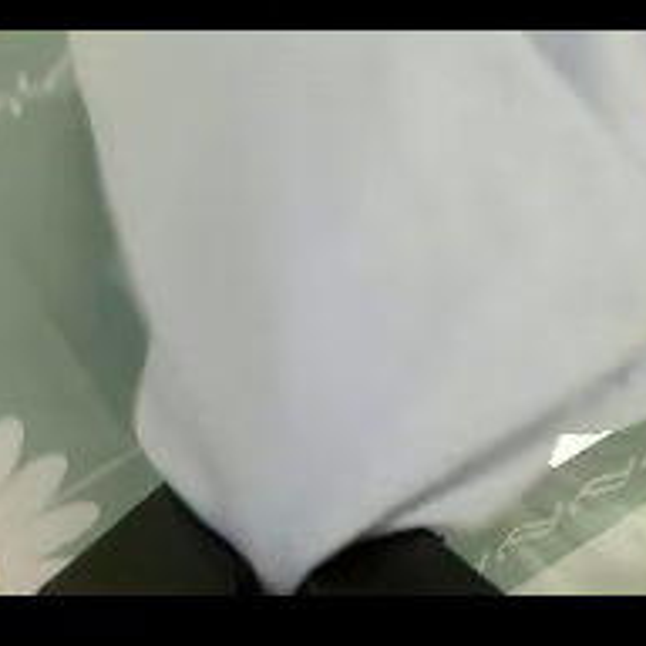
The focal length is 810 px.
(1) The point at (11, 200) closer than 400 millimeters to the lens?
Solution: Yes
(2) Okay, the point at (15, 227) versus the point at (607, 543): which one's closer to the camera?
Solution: point at (15, 227)
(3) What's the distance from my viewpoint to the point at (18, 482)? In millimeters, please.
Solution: 273
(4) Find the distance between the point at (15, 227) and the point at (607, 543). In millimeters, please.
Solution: 266
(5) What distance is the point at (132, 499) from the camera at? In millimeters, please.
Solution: 286
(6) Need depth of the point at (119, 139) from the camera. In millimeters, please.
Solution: 256
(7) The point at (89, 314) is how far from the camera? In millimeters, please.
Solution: 267
